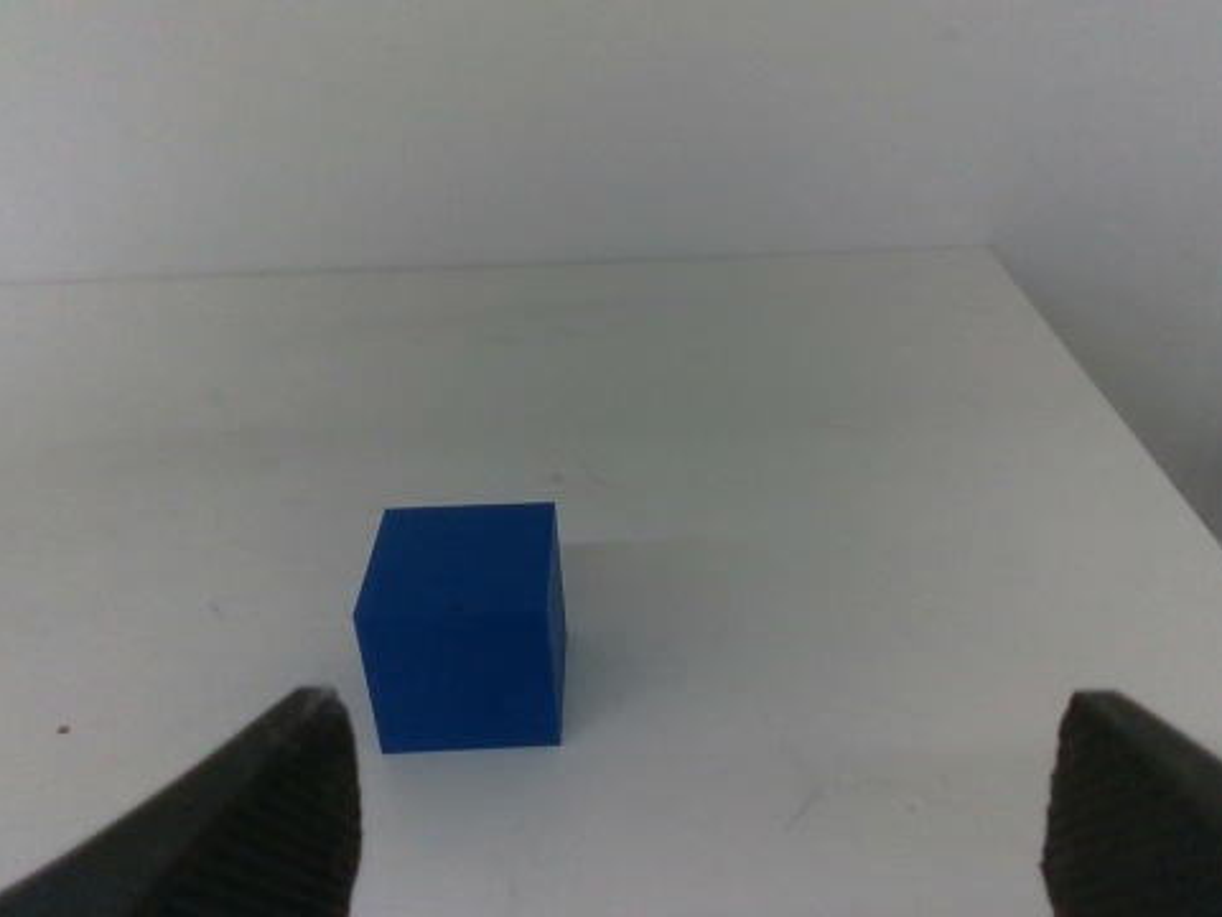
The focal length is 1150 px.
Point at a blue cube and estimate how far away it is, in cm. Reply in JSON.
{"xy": [456, 620], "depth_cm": 29.6}
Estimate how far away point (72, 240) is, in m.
0.620
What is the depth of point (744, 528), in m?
0.412
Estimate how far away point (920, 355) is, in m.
0.525
